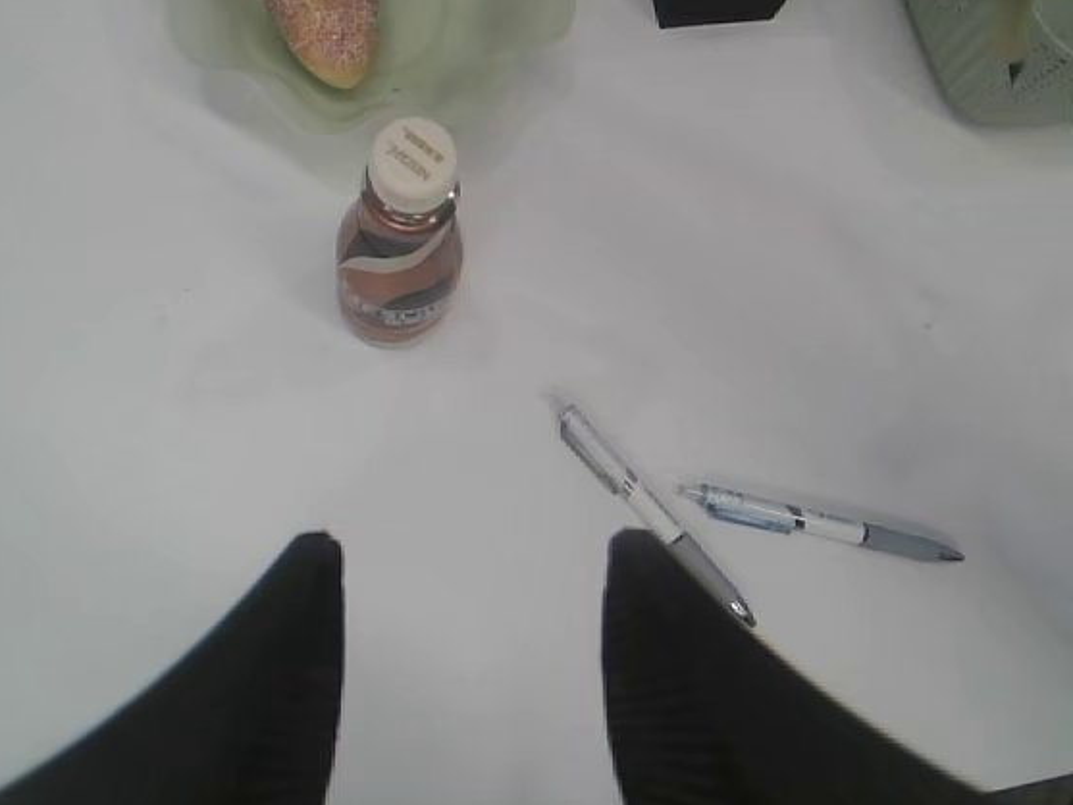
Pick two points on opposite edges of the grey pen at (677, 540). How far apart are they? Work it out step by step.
True size ≈ 14.0 cm
Endpoints: (557, 411), (754, 623)
Apparent size = √((754 - 557)² + (623 - 411)²) = 289 px
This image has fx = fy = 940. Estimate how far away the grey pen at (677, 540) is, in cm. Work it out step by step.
Distance from the camera = focal length × true size / apparent size = 940 × 14.0 / 289 = 45.5 cm
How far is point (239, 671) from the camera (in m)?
0.085
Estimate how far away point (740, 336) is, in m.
0.508
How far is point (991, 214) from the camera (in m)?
0.545
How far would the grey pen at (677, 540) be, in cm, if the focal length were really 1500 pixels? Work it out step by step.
Distance from the camera = focal length × true size / apparent size = 1500 × 14.0 / 289 = 72.7 cm
